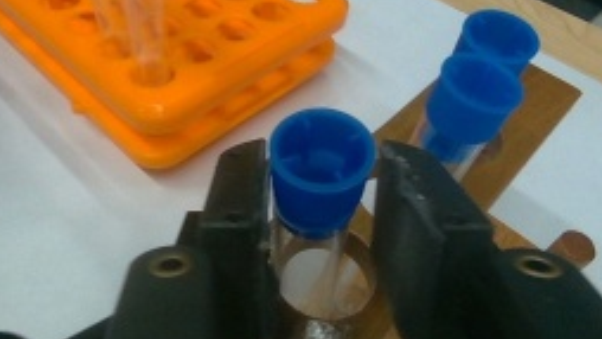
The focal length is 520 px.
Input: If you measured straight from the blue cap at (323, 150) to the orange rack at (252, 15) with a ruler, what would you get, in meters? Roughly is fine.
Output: 0.17 m
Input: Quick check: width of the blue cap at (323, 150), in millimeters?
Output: 14 mm
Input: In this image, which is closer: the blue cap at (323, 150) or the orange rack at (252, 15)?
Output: the blue cap
